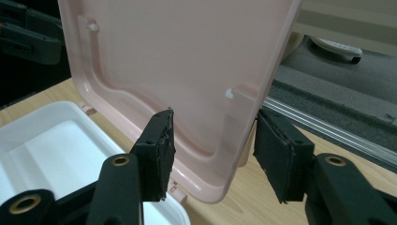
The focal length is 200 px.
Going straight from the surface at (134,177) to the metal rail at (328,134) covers 124.1 cm.
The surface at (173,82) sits 17.1 cm from the camera.
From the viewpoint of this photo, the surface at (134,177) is 6.0 cm away.
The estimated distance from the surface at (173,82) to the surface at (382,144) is 127.0 cm.
